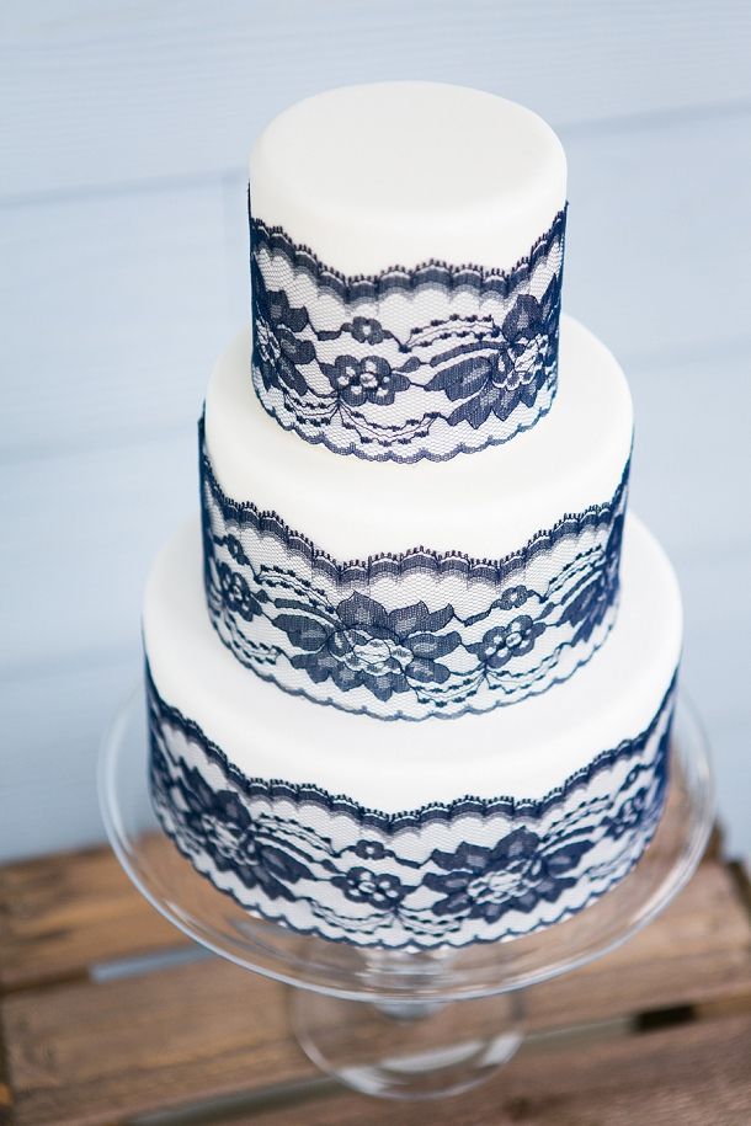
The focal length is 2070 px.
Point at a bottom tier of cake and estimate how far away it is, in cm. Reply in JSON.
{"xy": [410, 783], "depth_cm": 93.6}
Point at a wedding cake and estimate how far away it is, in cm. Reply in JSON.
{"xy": [414, 550], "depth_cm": 90.1}
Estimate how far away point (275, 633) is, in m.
0.950
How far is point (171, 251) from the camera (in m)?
1.181
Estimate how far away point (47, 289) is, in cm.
117.6
